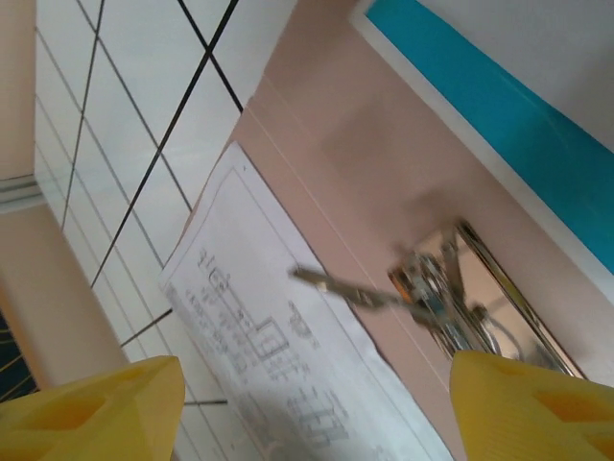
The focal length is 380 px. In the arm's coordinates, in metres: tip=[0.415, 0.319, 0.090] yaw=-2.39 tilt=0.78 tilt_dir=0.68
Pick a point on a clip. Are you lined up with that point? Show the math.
Clip: pixel (460, 302)
Spot straight below the gripper: (452, 267)
Gap right in the picture ≈ 0.005 m
Gap up in the picture ≈ -0.013 m
Picture right, in the arm's axes = (cos(yaw), sin(yaw)) = (cos(-2.39), sin(-2.39)) = (-0.731, -0.683)
Picture up, in the arm's axes = (-sin(yaw), cos(yaw)) = (0.683, -0.731)
Move = gap right × picture right + gap up × picture up = 0.005 × (-0.731, -0.683) + (-0.013) × (0.683, -0.731) = (-0.013, 0.006) m
Target = tip + move = (0.415, 0.319) + (-0.013, 0.006) = (0.402, 0.325) m
Length of the move = √((-0.013)² + 0.006²) = 0.014 m
Lined up (within 0.02 m)? 0.014 < 0.02, so yes
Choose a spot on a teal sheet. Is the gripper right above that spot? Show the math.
Teal sheet: pixel (500, 119)
Spot straight below the gripper: (452, 267)
Gap right in the picture ≈ 0.009 m
Gap up in the picture ≈ 0.054 m
Picture right, in the arm's axes = (cos(yaw), sin(yaw)) = (cos(-2.39), sin(-2.39)) = (-0.731, -0.683)
Picture up, in the arm's axes = (-sin(yaw), cos(yaw)) = (0.683, -0.731)
Move = gap right × picture right + gap up × picture up = 0.009 × (-0.731, -0.683) + 0.054 × (0.683, -0.731) = (0.030, -0.046) m
Target = tip + move = (0.415, 0.319) + (0.030, -0.046) = (0.445, 0.273) m
Length of the move = √(0.030² + (-0.046)²) = 0.055 m
Lined up (within 0.02 m)? 0.055 ≥ 0.02, so no
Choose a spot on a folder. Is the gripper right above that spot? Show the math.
Folder: pixel (518, 106)
Spot straight below the gripper: (452, 267)
Gap right in the picture ≈ 0.013 m
Gap up in the picture ≈ 0.058 m
Picture right, in the arm's axes = (cos(yaw), sin(yaw)) = (cos(-2.39), sin(-2.39)) = (-0.731, -0.683)
Picture up, in the arm's axes = (-sin(yaw), cos(yaw)) = (0.683, -0.731)
Move = gap right × picture right + gap up × picture up = 0.013 × (-0.731, -0.683) + 0.058 × (0.683, -0.731) = (0.030, -0.051) m
Target = tip + move = (0.415, 0.319) + (0.030, -0.051) = (0.445, 0.268) m
Length of the move = √(0.030² + (-0.051)²) = 0.059 m
Lined up (within 0.02 m)? 0.059 ≥ 0.02, so no
